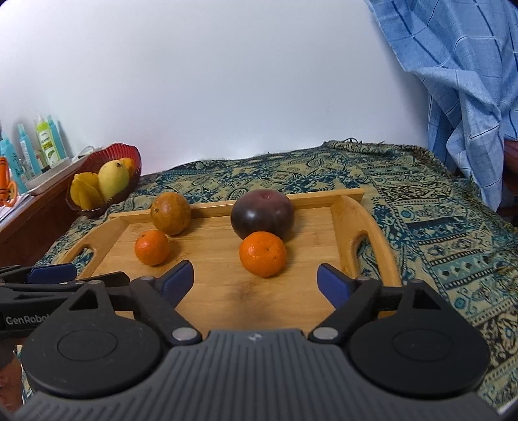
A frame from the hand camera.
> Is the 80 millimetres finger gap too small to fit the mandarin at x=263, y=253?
Nope.
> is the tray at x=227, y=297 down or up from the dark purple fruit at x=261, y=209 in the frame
Down.
